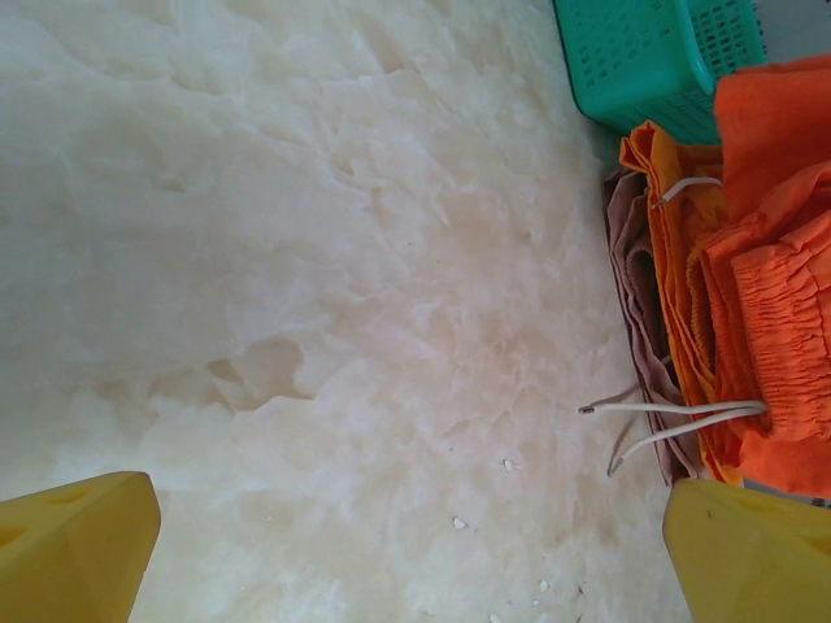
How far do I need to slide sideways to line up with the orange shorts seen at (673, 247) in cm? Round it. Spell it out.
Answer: Twenty-one centimetres right
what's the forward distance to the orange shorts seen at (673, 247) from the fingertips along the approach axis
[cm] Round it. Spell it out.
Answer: Thirty-two centimetres
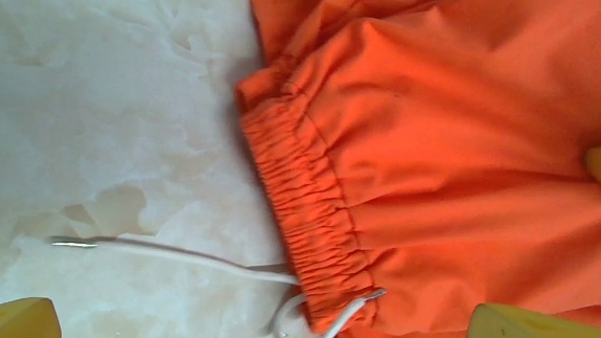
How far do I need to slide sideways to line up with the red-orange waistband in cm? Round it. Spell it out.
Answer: Three centimetres right
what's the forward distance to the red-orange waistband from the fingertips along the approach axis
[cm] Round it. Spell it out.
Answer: Fourteen centimetres
